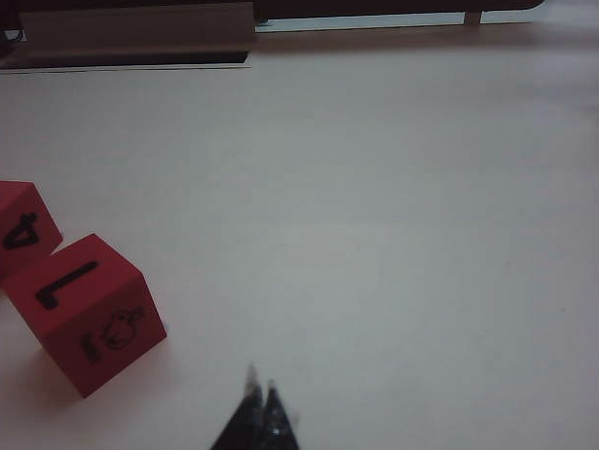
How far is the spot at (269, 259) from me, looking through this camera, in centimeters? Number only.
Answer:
29.6
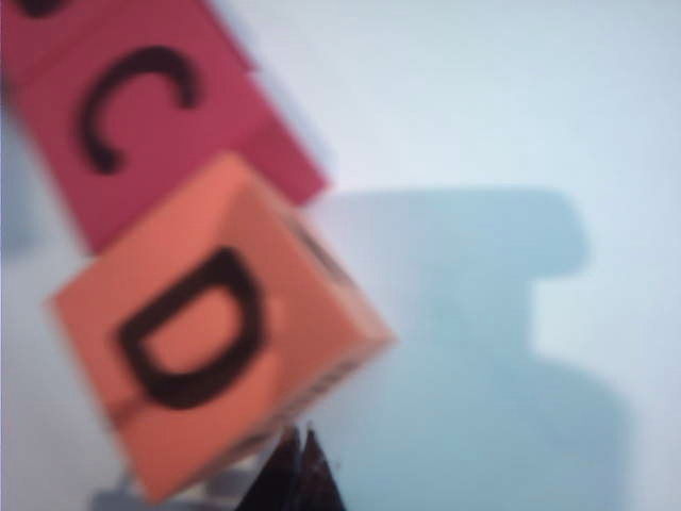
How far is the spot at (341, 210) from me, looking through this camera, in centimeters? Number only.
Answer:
14.7
